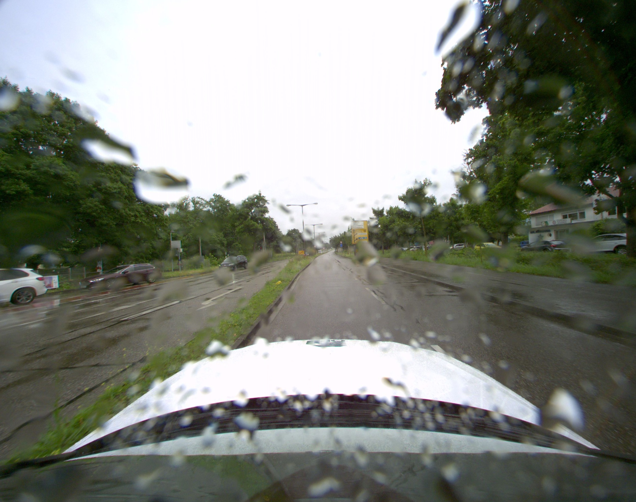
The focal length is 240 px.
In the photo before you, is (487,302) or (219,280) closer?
(487,302)

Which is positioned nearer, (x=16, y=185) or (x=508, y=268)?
(x=508, y=268)

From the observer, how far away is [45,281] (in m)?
12.0

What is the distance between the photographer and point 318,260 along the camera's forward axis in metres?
37.1

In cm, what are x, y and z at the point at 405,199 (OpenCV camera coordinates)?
(848, -503, 2423)

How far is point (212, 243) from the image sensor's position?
190 feet

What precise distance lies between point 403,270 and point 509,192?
15.1 m

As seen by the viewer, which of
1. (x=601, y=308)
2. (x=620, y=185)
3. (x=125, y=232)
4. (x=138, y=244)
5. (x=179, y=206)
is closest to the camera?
(x=601, y=308)

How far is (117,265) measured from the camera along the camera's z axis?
3412cm

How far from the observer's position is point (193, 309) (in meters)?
6.73

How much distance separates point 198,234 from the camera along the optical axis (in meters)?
57.4

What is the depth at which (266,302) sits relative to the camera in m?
6.30

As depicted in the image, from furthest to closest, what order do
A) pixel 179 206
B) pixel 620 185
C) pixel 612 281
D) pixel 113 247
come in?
1. pixel 179 206
2. pixel 113 247
3. pixel 620 185
4. pixel 612 281

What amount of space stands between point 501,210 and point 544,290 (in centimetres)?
2011

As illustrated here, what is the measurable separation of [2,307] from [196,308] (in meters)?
11.1

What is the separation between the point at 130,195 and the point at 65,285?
2456 cm

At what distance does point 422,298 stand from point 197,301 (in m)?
7.26

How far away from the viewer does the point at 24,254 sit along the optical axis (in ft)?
73.0

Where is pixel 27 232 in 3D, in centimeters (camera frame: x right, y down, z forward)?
(-3001, -176, 2420)

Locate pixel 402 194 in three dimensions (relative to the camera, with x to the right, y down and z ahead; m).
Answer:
(8.20, -5.55, 24.52)

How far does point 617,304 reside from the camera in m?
5.08

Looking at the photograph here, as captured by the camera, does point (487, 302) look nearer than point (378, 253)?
Yes

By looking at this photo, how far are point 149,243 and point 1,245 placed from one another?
16608 mm
